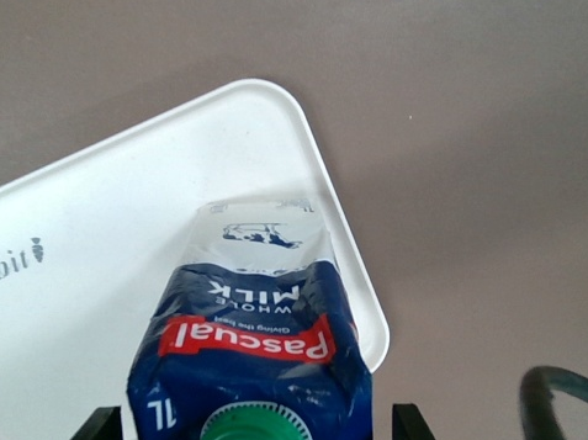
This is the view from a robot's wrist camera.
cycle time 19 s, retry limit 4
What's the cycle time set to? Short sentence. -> The cycle time is 19 s.
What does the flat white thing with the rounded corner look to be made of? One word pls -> Plastic
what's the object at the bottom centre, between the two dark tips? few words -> a carton of whole milk
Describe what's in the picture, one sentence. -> A blue and white Pascual whole milk carton with a green cap appears upside down over a white tray on a brownish surface, with dark gripper tips at the bottom edge and a dark curved cable-like thing at the lower right.
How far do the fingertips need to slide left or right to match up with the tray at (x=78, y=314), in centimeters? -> left by 12.4cm
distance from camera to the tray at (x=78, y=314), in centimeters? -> about 30.7cm
